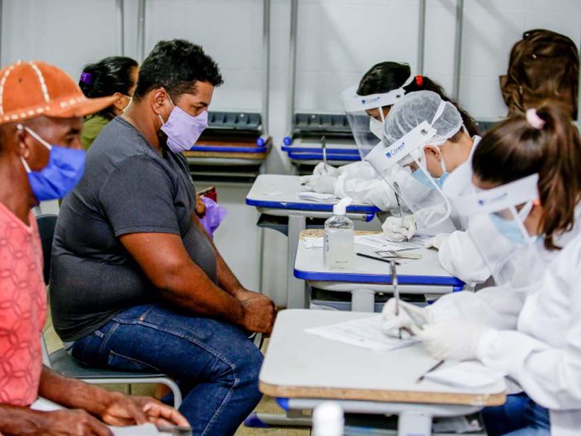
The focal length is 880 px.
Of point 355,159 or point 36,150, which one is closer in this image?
point 36,150

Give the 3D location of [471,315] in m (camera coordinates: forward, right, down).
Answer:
(1.93, 0.40, 0.21)

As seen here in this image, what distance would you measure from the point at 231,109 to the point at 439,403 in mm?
3269

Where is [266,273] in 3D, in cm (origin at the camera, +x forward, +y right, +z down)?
(481, -13, 30)

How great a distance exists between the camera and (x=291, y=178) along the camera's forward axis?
4086 mm

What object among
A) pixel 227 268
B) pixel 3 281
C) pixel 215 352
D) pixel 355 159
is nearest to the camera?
pixel 3 281

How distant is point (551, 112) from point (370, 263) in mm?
950

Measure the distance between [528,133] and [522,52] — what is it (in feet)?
9.49

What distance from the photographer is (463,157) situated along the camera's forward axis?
2.75 meters

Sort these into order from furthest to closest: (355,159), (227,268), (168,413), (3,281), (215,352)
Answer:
(355,159)
(227,268)
(215,352)
(168,413)
(3,281)

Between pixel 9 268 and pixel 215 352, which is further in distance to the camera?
pixel 215 352

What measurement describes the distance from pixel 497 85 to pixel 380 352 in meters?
3.12

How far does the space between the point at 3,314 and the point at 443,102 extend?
173cm

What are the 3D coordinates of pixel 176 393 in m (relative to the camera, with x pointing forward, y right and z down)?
(2.31, -0.30, 0.46)

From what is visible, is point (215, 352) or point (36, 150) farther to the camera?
point (215, 352)

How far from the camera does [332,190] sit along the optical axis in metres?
3.77

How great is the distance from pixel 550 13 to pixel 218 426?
3.13 m

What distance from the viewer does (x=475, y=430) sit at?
5.49 feet

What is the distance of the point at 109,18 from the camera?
4639mm

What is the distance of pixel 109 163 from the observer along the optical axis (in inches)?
90.7

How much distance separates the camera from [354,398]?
5.21ft

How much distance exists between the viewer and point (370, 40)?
461 cm

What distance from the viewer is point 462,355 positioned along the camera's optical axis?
1742mm
